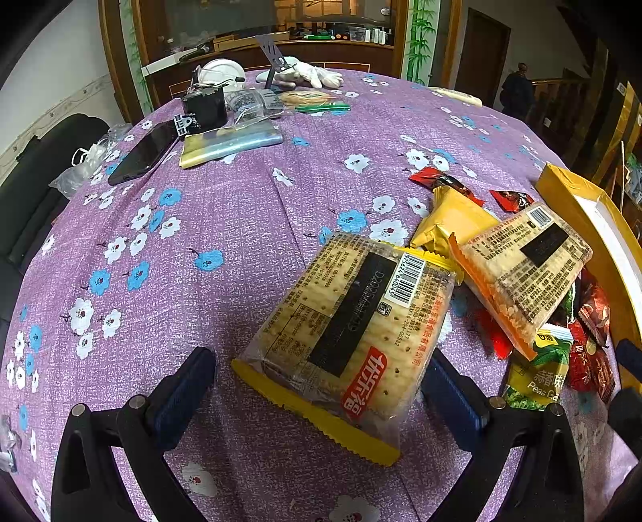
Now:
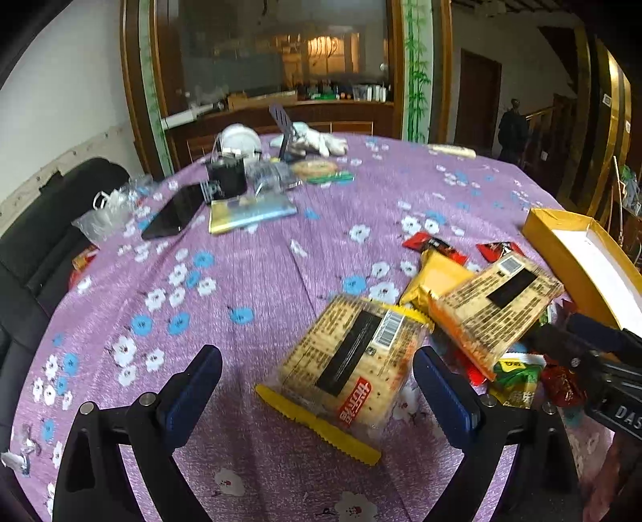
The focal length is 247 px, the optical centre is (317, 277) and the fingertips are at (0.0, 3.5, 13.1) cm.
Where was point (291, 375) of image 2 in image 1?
[275, 345]
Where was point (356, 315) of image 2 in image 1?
[361, 259]
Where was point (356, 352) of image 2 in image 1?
[364, 311]
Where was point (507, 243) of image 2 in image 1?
[523, 194]
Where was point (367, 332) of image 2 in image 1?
[377, 282]
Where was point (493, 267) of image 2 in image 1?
[522, 215]
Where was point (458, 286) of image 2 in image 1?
[486, 232]
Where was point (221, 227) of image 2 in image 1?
[193, 160]
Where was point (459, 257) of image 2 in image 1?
[475, 200]
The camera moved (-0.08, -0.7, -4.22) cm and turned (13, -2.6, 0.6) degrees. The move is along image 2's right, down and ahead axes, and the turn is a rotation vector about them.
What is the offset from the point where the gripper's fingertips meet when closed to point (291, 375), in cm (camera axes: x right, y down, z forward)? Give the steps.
Match in image 1: (275, 345)
Lens distortion: too large to triangulate
Depth by eye: about 13.4 cm
Right of the camera: about -1.5 cm
Down from the camera: about 5.6 cm
Offset = (right, down, depth) - fingertips = (-1.5, 5.6, 13.4) - (0.0, 3.5, 13.1) = (-1.5, 2.1, 0.3) cm
If I closed now, would that point be between the fingertips? no
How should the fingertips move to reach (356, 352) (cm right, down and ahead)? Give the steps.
Match in image 1: (364, 311)
Lens distortion: too large to triangulate
Depth by eye: about 13.9 cm
Right of the camera: about 2.3 cm
Down from the camera: about 4.4 cm
Offset = (right, down, depth) - fingertips = (2.3, 4.4, 13.9) - (0.0, 3.5, 13.1) = (2.3, 0.9, 0.8) cm
If I closed now, would that point be between the fingertips? maybe
